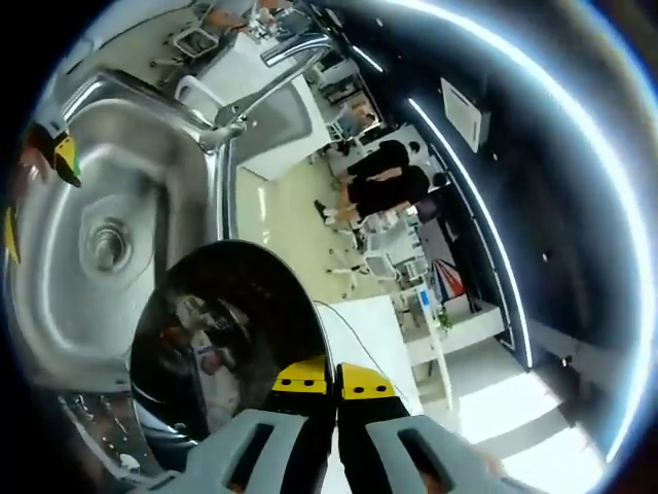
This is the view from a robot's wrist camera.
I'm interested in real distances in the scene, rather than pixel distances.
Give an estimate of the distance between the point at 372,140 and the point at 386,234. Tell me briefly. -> They're about 2.90 m apart.
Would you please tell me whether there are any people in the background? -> Yes, there are.
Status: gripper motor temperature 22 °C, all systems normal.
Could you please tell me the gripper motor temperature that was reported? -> The reported gripper motor temperature is 22 °C.
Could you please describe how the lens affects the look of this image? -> Strong wide-angle, fisheye-like distortion
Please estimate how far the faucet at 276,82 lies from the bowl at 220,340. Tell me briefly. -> I get 0.39 m.
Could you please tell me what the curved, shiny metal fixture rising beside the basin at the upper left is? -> A faucet
